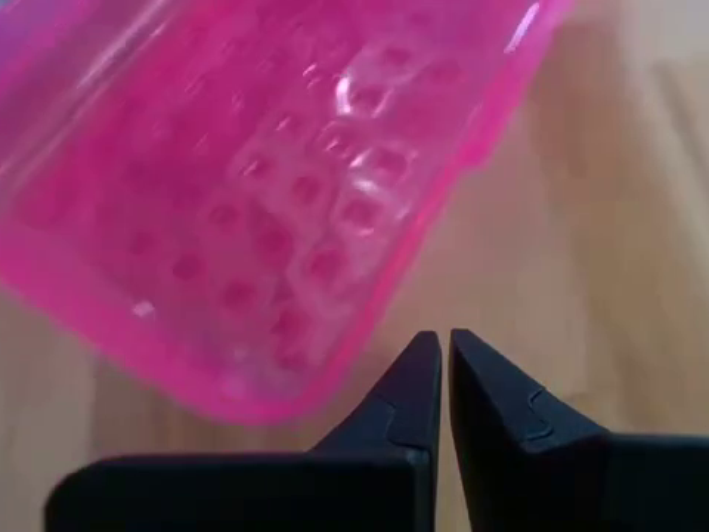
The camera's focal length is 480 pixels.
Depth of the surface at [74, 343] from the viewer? 5.5in
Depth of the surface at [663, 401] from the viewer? 4.5in
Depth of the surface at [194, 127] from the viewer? 6.0in
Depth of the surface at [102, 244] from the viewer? 5.7in
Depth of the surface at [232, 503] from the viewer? 1.5in
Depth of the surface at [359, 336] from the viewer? 5.0in
